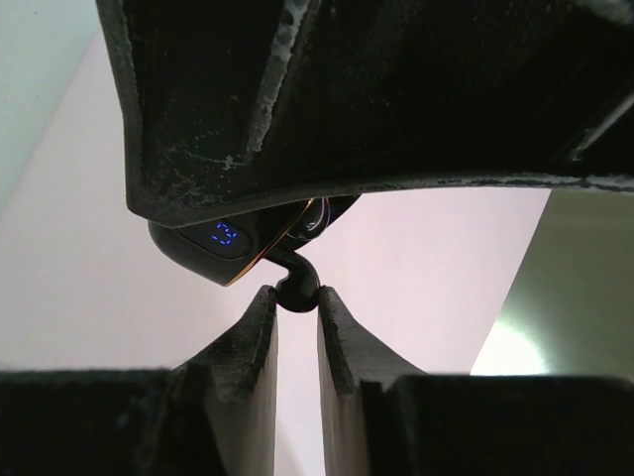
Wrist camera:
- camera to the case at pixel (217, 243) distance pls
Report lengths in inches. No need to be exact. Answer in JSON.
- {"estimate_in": 4}
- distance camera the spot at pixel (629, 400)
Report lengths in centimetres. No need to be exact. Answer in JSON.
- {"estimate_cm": 3}
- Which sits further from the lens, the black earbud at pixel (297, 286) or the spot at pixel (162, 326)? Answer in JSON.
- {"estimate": "spot at pixel (162, 326)"}
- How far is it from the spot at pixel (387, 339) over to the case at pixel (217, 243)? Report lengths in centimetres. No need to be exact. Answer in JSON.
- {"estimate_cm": 79}
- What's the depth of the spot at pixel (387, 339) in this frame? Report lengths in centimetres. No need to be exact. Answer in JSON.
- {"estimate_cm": 85}
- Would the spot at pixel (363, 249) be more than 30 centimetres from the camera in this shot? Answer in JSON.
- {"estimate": true}
